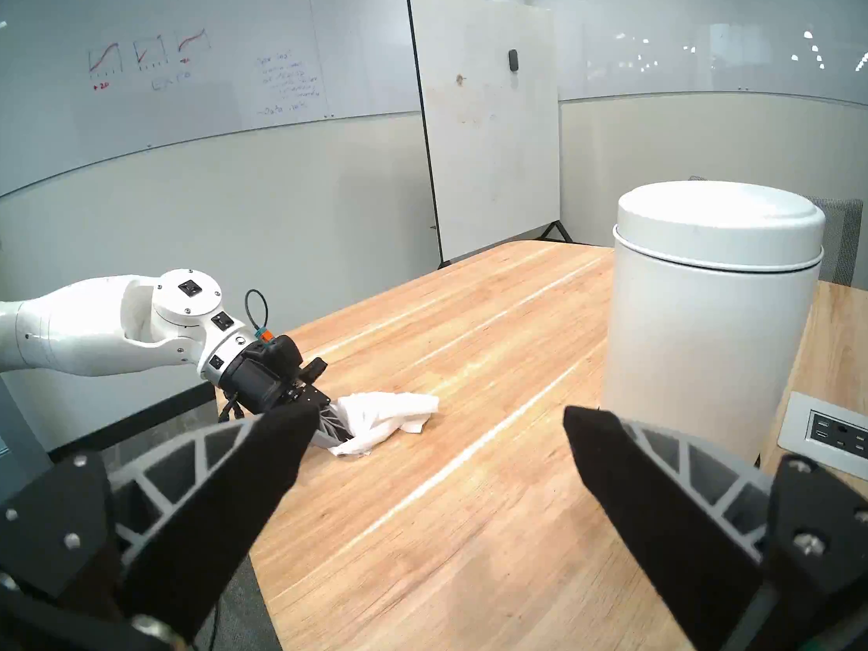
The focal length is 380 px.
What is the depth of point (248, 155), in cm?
170.4
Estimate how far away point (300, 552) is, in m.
0.330
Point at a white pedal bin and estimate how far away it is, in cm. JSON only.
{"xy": [716, 261], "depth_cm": 23.6}
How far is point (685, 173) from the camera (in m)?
2.269
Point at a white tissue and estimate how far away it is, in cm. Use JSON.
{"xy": [373, 415], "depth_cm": 45.8}
